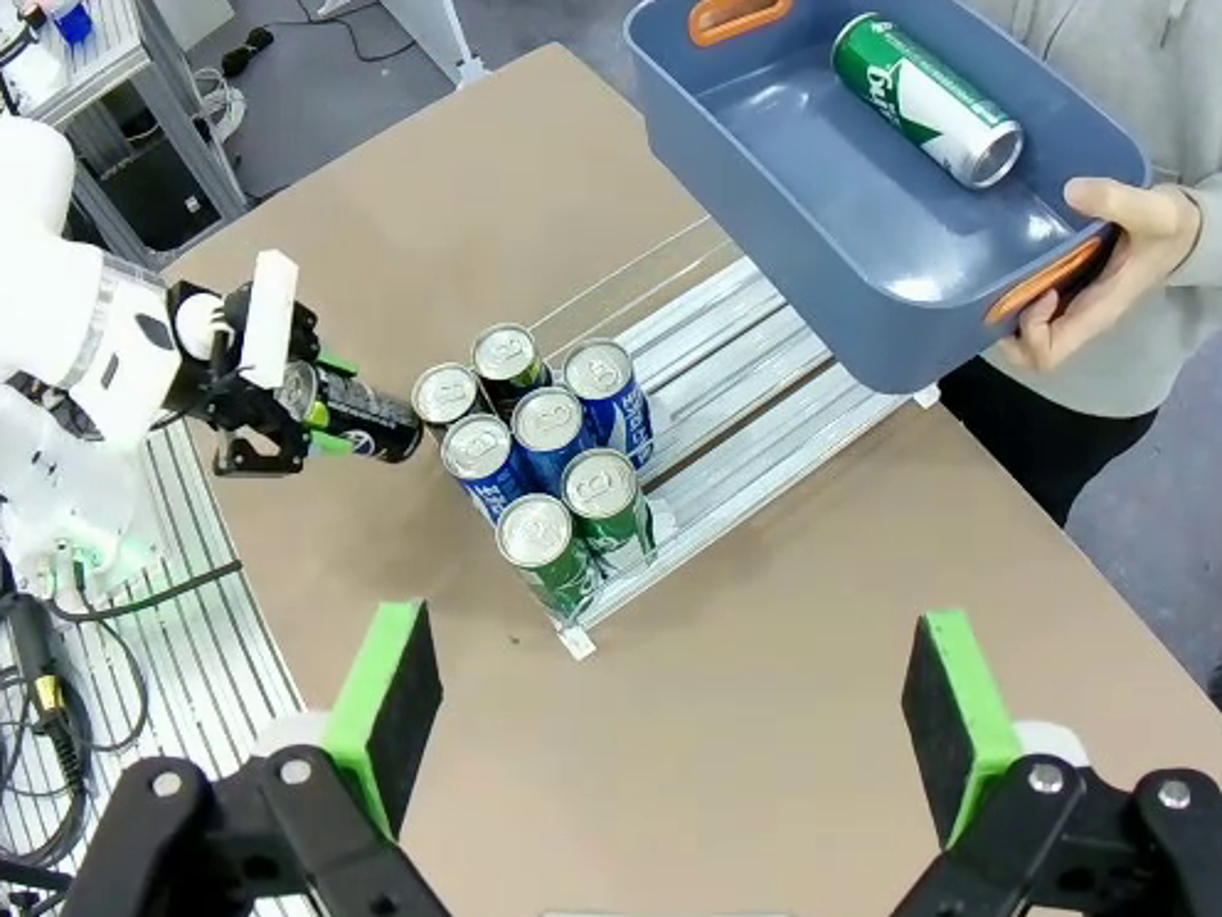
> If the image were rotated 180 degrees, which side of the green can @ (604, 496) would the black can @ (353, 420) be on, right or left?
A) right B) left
A
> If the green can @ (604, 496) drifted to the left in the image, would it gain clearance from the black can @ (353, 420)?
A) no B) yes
A
